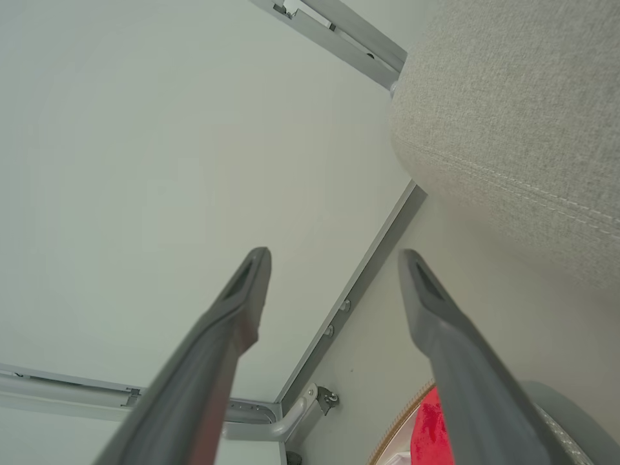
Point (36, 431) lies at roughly twenty-six inches from the camera.
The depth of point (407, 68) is fourteen inches.
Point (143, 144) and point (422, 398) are twenty-five inches apart.
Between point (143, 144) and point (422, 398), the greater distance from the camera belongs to point (143, 144).
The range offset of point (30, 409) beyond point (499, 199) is eighteen inches.
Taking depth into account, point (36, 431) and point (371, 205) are thirty-four inches apart.
